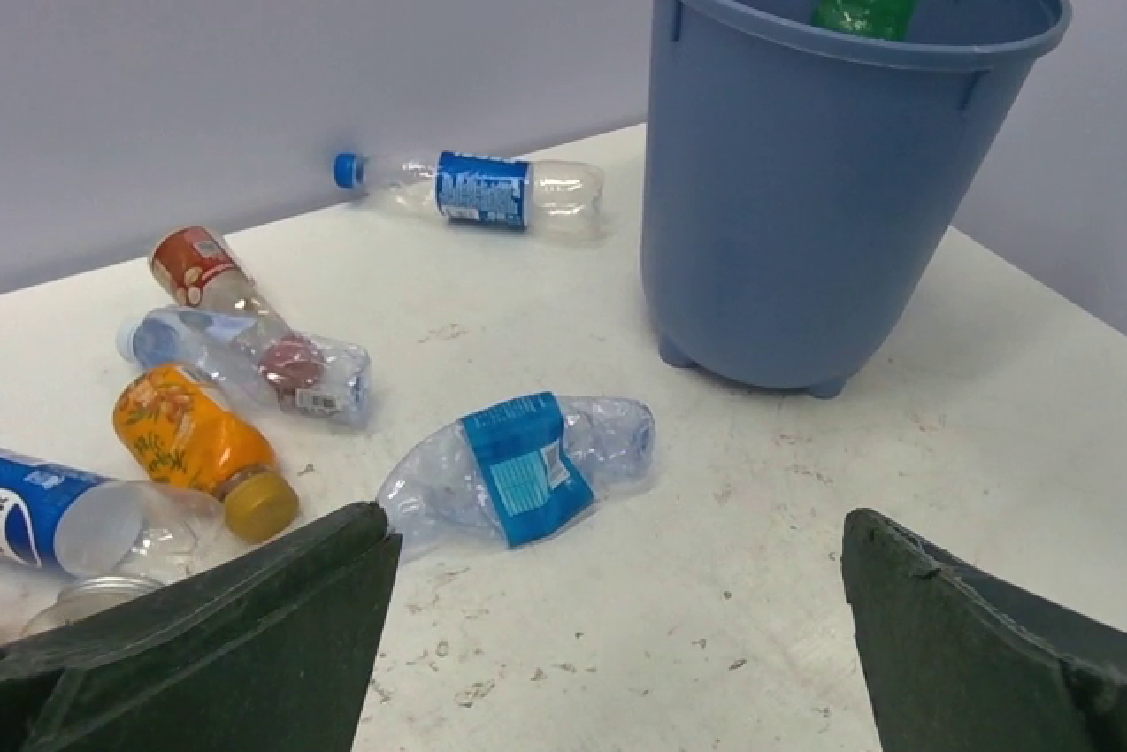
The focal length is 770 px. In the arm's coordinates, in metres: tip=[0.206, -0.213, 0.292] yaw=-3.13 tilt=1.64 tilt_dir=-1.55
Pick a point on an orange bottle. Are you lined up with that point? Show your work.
Orange bottle: pixel (199, 450)
Where the gripper would land if lowered vertically: below the picture
Error right in the picture ~ -0.228 m
Error up in the picture ~ 0.202 m
Picture right, in the arm's axes = (cos(yaw), sin(yaw)) = (cos(-3.13), sin(-3.13)) = (-1.000, -0.012)
Picture up, in the arm's axes = (-sin(yaw), cos(yaw)) = (0.012, -1.000)
Move = error right * picture right + error up * picture up = -0.228 * (-1.000, -0.012) + 0.202 * (0.012, -1.000) = (0.230, -0.199) m
Goal = tip + move = (0.206, -0.213) + (0.230, -0.199) = (0.436, -0.412) m
Length of the move = sqrt(0.230**2 + (-0.199)**2) = 0.304 m
Lined up (within 0.02 m)? 0.304 >= 0.02, so no
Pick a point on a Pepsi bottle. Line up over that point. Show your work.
Pepsi bottle: pixel (6, 505)
Where the gripper would land if lowered vertically: below the picture
Error right in the picture ~ -0.301 m
Error up in the picture ~ 0.148 m
Picture right, in the arm's axes = (cos(yaw), sin(yaw)) = (cos(-3.13), sin(-3.13)) = (-1.000, -0.012)
Picture up, in the arm's axes = (-sin(yaw), cos(yaw)) = (0.012, -1.000)
Move = error right * picture right + error up * picture up = -0.301 * (-1.000, -0.012) + 0.148 * (0.012, -1.000) = (0.303, -0.144) m
Goal = tip + move = (0.206, -0.213) + (0.303, -0.144) = (0.509, -0.357) m
Length of the move = sqrt(0.303**2 + (-0.144)**2) = 0.335 m
Already lined up (within 0.02 m)? 0.335 >= 0.02, so no
